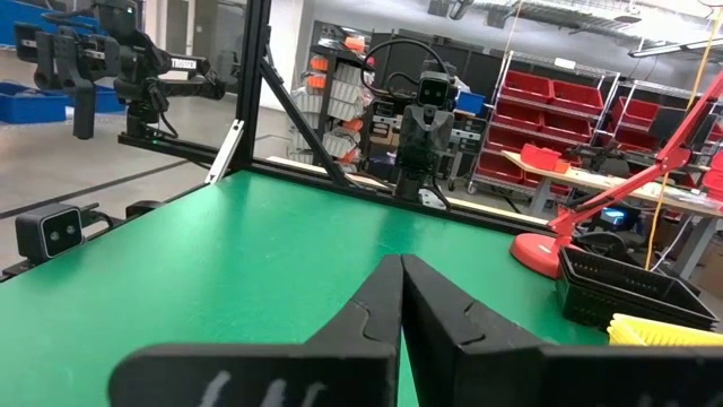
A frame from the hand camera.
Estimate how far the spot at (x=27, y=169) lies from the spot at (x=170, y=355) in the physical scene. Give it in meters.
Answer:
Approximately 3.47 m.
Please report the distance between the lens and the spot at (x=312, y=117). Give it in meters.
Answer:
Approximately 2.64 m.
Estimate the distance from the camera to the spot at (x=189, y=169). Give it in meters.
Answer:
Approximately 3.21 m.
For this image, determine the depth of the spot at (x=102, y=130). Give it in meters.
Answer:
Approximately 3.59 m.
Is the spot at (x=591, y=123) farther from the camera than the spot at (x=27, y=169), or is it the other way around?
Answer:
The spot at (x=591, y=123).
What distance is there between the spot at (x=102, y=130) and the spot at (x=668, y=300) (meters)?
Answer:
Approximately 4.38 m.
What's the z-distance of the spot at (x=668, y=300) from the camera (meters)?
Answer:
Approximately 0.48 m.
